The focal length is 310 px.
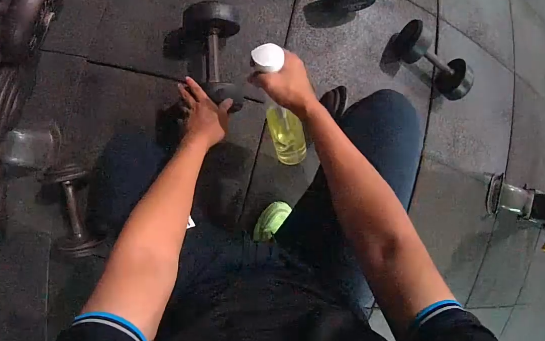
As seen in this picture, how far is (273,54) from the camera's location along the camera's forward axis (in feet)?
1.569

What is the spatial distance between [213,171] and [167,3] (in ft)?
1.528

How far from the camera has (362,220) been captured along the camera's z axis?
0.405 meters

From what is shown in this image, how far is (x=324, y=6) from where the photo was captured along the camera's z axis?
792 millimetres

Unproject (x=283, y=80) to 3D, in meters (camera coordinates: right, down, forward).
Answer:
(0.019, -0.141, 0.476)

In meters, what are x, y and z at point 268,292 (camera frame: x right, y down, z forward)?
(-0.002, 0.161, 0.390)

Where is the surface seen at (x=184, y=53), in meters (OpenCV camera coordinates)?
(-0.215, -0.298, 0.725)

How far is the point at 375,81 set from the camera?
2.746 ft

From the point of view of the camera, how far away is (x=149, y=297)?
279 mm

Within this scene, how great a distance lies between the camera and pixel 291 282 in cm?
40.5

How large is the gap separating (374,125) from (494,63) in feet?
2.995

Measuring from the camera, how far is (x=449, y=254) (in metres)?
0.970

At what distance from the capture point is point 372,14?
833mm

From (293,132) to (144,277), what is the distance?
1.469ft

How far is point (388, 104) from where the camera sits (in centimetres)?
51.4
